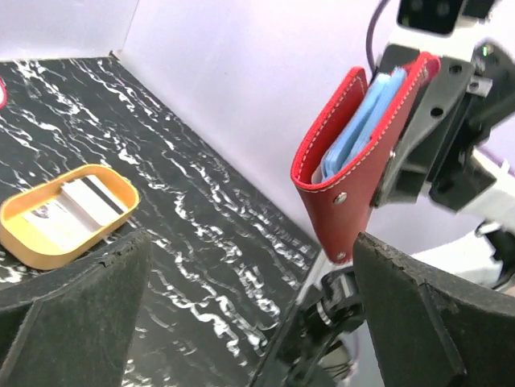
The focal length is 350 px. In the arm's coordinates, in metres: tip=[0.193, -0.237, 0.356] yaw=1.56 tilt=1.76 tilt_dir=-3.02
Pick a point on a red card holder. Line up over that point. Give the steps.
Red card holder: at (337, 197)
Going straight down, the gripper lands: below the image
Offset right in the image ≈ 0.023 m
Offset up in the image ≈ 0.011 m
Image right, in the arm's axes = (cos(yaw), sin(yaw)) = (cos(1.56), sin(1.56)) = (0.011, 1.000)
Image up, in the arm's axes = (-sin(yaw), cos(yaw)) = (-1.000, 0.011)
Move = offset right × image right + offset up × image up = 0.023 × (0.011, 1.000) + 0.011 × (-1.000, 0.011) = (-0.011, 0.023) m
New position = tip + move = (0.193, -0.237) + (-0.011, 0.023) = (0.182, -0.214) m
Distance to move = √((-0.011)² + 0.023²) = 0.025 m
Lined up before the move (within 0.02 m)? 0.025 ≥ 0.02, so no
